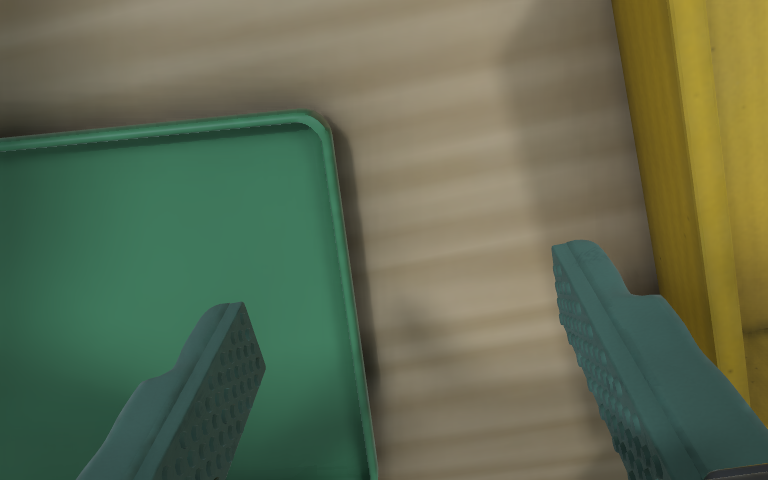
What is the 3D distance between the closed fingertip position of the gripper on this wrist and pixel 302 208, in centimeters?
8.9

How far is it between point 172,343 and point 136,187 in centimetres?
6.6

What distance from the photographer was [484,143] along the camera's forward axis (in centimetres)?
22.2

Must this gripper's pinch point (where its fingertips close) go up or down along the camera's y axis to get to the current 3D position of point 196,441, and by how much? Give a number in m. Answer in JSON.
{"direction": "down", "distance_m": 0.020}

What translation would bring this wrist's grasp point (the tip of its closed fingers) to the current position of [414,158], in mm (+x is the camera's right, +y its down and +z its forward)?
(7, -46, 73)

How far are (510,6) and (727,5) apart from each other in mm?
68

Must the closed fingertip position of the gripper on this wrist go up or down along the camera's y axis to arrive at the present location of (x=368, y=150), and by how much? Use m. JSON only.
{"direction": "up", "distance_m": 0.049}

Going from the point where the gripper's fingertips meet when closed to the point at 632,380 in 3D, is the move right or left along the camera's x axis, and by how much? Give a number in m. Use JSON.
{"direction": "right", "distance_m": 0.033}

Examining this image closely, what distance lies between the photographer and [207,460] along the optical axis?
0.387 ft

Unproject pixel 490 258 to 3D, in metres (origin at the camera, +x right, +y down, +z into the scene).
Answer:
(0.041, 0.007, 0.240)

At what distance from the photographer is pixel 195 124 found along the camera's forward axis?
20.9cm

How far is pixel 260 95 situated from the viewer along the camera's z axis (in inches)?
8.57

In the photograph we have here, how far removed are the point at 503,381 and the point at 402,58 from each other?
0.137 m

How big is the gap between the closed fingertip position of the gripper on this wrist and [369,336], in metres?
0.106

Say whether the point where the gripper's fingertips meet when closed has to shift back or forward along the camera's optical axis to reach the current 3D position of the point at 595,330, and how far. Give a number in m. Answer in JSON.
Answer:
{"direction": "back", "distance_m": 0.043}

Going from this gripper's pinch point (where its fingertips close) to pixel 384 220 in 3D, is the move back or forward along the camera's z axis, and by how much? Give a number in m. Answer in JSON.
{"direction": "forward", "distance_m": 0.083}

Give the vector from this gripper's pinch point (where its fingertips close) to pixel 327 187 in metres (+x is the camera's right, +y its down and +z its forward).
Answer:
(-0.024, -0.035, 0.065)

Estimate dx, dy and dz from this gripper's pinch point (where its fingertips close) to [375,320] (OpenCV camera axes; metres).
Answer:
(-0.008, 0.016, 0.100)

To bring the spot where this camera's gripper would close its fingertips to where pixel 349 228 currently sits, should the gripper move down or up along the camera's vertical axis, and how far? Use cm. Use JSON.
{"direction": "up", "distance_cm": 2.1}

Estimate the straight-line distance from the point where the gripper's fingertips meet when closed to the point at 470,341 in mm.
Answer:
110
